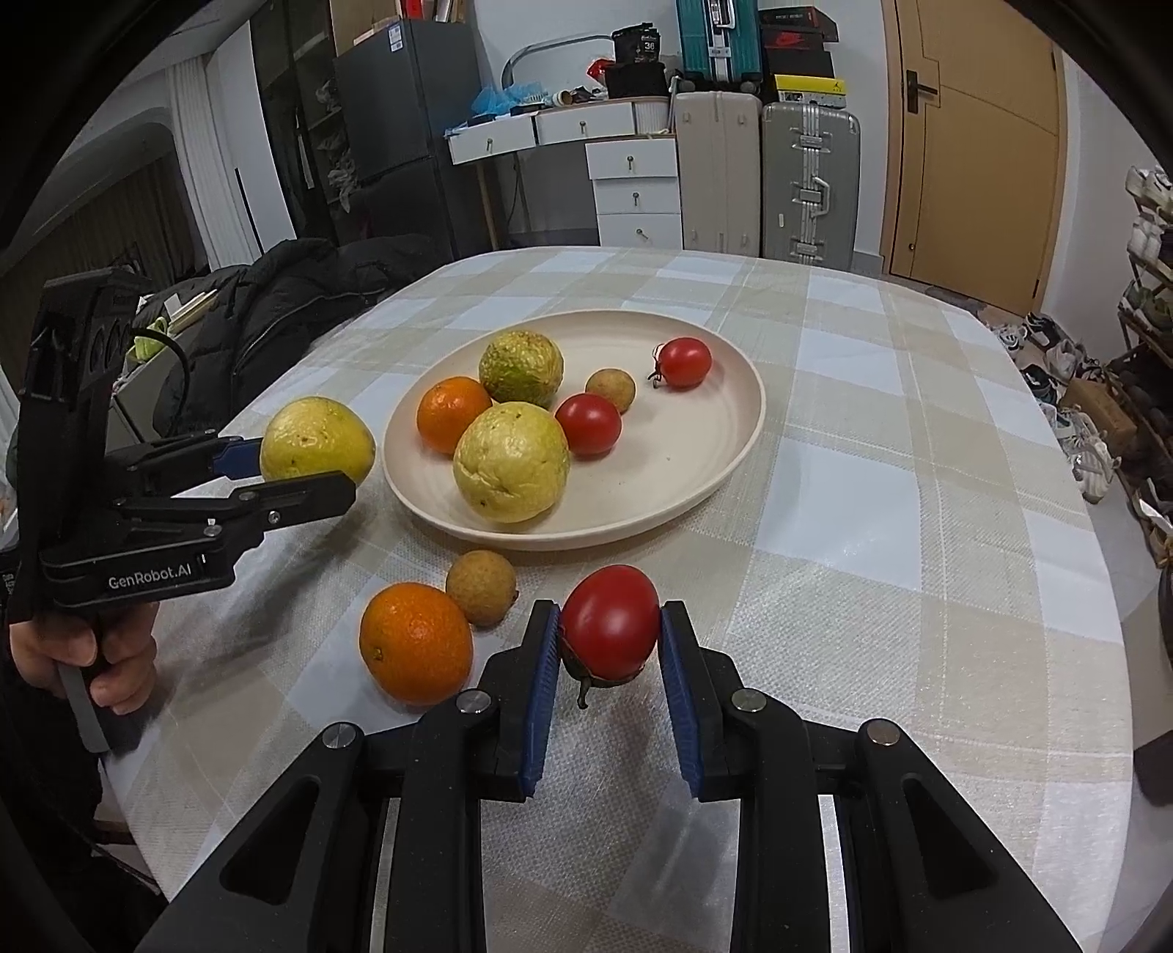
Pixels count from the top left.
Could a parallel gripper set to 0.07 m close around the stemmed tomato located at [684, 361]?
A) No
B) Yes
B
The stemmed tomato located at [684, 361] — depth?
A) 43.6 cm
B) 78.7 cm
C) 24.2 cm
C
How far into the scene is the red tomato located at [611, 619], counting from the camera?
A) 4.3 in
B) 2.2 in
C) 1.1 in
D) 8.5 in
A
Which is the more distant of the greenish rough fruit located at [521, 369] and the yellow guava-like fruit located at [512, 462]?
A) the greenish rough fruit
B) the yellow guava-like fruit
A
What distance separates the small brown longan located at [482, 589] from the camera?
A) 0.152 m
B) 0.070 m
A
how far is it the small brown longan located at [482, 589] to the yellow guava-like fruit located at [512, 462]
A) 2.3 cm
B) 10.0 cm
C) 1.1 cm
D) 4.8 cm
D
